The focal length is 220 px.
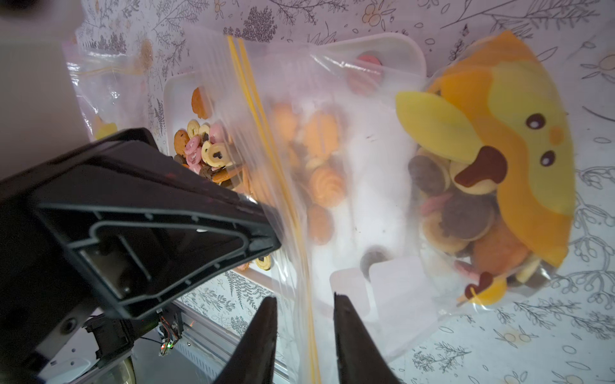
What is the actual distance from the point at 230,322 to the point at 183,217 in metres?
0.373

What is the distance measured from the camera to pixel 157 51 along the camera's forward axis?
1.199 feet

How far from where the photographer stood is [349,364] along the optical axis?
63mm

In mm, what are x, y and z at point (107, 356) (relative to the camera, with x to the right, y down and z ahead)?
(-401, 322, 439)

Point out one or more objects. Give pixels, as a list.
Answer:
- clear ziploc bag [332, 166]

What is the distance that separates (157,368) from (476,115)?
89.3cm

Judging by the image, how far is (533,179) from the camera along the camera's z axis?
0.108 meters

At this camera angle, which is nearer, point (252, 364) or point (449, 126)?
point (252, 364)

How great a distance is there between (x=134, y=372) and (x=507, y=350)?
1066mm

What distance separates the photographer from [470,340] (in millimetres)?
189

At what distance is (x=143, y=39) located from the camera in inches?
15.02

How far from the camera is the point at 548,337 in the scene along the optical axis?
161 millimetres

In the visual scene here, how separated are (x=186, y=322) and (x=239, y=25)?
1.788ft

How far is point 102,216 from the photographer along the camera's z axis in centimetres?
8.2

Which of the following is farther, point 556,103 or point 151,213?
point 556,103

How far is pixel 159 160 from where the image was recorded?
0.315ft

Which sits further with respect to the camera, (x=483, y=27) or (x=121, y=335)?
(x=121, y=335)

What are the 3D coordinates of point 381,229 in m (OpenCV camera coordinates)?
(0.074, 0.037, 0.206)
